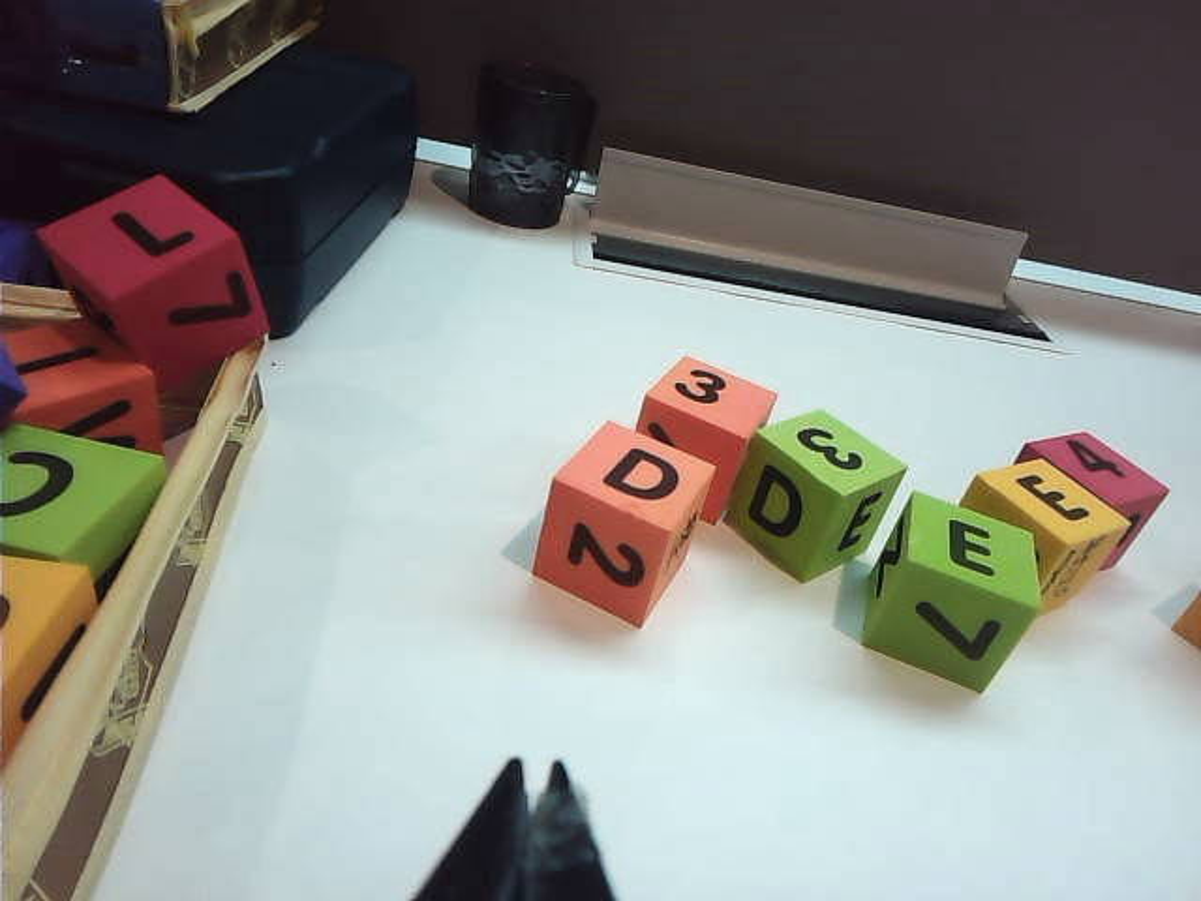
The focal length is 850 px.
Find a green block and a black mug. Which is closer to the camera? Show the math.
Green block: pixel (815, 487), depth ~ 35.8 cm
Black mug: pixel (535, 113), depth ~ 60.6 cm
Comparison: 35.8 < 60.6
Closer: green block
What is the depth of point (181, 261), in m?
0.307
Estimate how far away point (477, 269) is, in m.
0.569
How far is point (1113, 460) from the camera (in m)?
0.426
